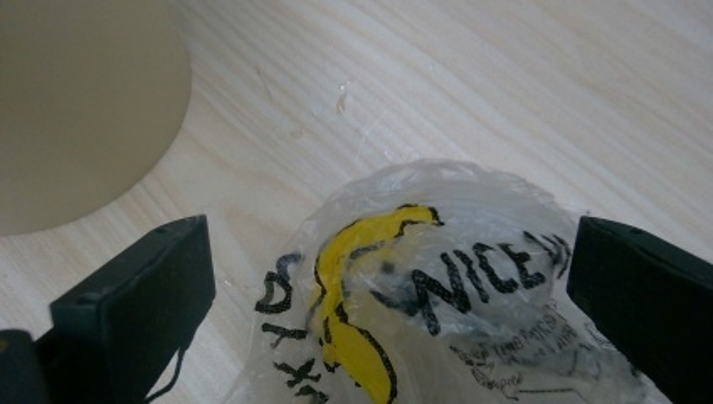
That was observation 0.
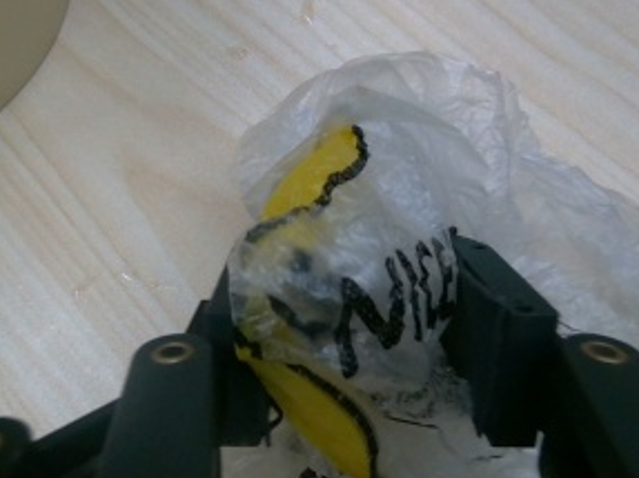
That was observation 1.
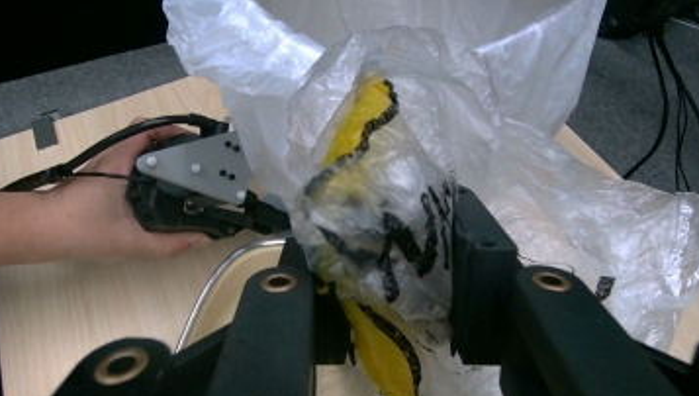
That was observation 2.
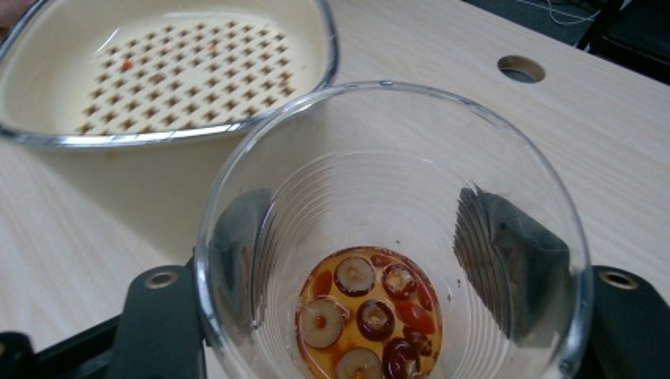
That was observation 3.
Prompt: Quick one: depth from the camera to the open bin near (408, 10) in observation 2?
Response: 38.0 cm

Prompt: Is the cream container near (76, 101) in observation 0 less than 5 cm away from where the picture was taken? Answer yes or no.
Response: no

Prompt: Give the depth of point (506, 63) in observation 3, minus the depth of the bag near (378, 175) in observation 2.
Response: 30.9 cm

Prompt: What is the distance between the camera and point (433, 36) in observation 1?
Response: 14.7 cm

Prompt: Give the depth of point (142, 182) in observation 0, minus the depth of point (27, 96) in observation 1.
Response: 2.4 cm

